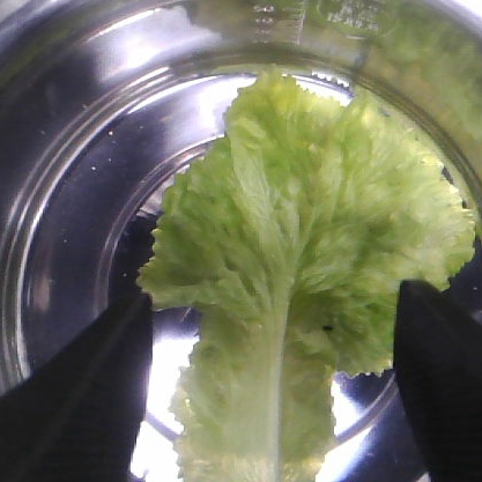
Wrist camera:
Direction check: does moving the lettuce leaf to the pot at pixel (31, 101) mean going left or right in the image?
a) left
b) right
a) left
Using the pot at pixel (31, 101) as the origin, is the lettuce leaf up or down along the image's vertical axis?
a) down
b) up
a) down
